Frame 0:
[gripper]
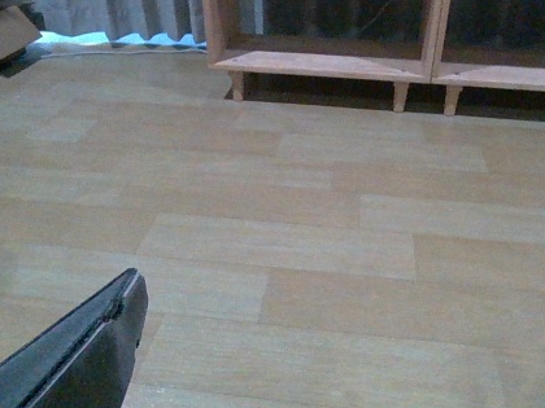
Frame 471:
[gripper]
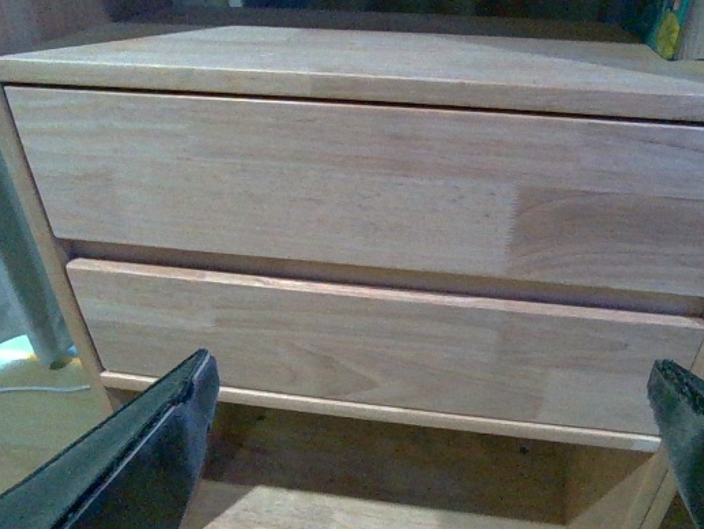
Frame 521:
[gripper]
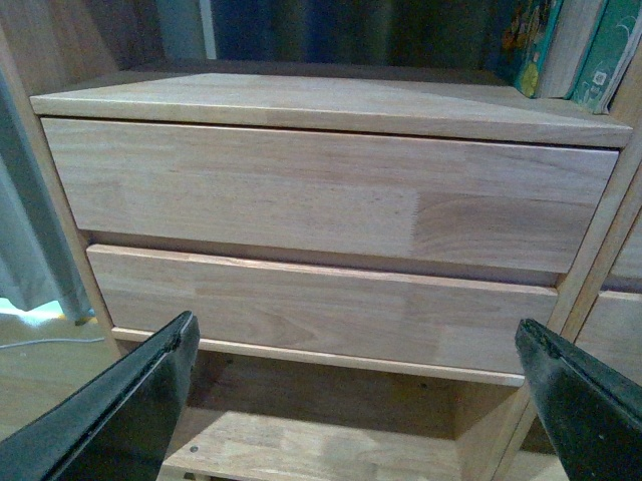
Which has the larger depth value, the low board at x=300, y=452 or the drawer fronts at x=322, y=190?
The low board
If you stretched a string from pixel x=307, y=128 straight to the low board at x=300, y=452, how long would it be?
23.8 inches
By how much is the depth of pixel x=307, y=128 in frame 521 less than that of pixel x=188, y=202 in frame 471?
2.5 inches
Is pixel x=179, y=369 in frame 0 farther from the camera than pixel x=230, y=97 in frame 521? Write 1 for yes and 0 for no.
1
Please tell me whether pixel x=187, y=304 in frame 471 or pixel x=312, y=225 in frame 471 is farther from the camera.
Pixel x=187, y=304 in frame 471
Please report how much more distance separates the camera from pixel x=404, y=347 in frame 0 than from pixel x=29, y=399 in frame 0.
26.4 inches
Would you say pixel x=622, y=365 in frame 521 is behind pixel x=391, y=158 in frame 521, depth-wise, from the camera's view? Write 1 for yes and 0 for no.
1
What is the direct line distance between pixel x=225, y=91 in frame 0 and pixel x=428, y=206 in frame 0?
29.4 inches
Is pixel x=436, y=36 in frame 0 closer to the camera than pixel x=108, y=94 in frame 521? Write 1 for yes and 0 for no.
0
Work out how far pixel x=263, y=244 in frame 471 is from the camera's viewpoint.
17.7 inches
